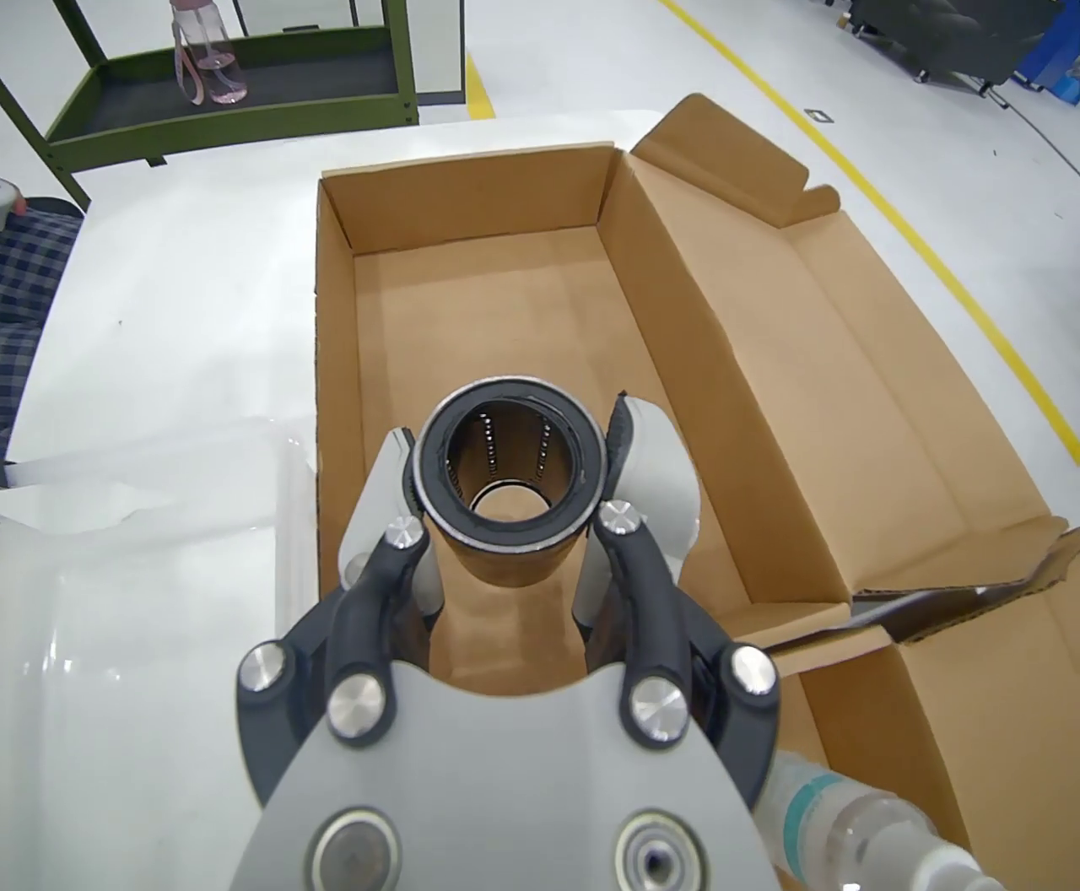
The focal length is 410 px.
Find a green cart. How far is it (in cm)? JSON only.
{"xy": [253, 121], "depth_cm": 66.6}
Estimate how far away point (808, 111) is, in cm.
171.5
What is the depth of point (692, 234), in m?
0.260
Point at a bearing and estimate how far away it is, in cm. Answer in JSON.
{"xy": [506, 532], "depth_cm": 9.7}
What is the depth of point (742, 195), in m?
0.331
